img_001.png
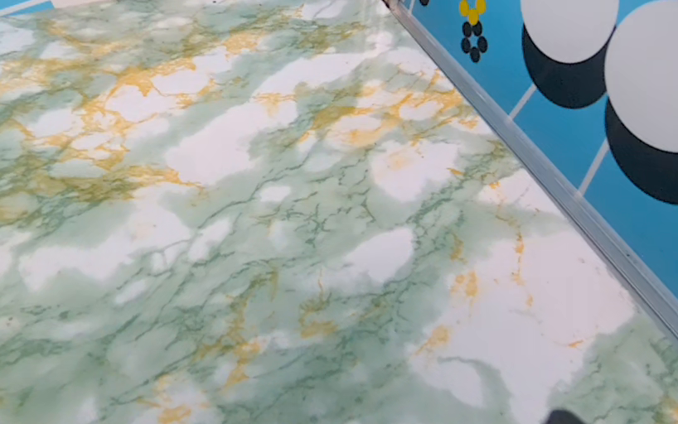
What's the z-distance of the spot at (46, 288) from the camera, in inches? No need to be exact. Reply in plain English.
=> About 10 in from the camera.
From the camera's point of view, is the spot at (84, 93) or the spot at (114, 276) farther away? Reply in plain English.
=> the spot at (84, 93)
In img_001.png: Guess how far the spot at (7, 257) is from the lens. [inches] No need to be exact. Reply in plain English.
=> Around 10 in.
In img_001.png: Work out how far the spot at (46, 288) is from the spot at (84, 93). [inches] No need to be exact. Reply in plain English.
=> Roughly 6 in.
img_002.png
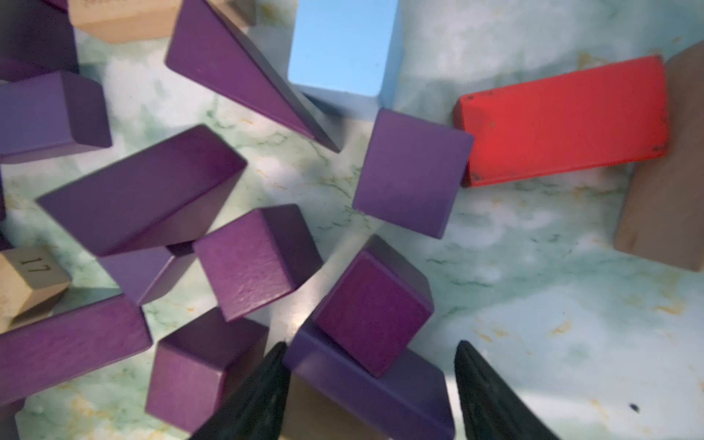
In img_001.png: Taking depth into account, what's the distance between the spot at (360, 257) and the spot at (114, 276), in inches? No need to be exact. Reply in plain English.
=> That's roughly 5 in.
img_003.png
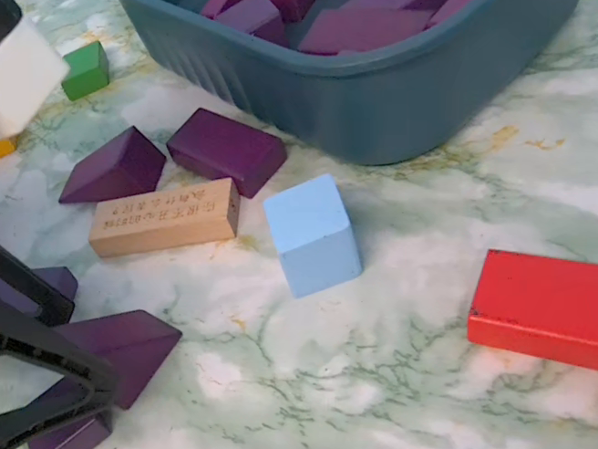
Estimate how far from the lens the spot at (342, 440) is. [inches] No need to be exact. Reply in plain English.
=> That's 9 in.
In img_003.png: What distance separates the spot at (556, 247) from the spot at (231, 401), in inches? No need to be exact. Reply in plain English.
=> About 5 in apart.
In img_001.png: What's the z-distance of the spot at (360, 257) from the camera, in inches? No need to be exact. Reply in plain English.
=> Estimated at 12 in.
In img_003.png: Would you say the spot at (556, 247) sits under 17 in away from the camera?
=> yes
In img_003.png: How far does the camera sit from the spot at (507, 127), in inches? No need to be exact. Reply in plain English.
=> Roughly 12 in from the viewpoint.
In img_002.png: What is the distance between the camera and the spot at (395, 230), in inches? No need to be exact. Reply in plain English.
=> About 4 in from the camera.
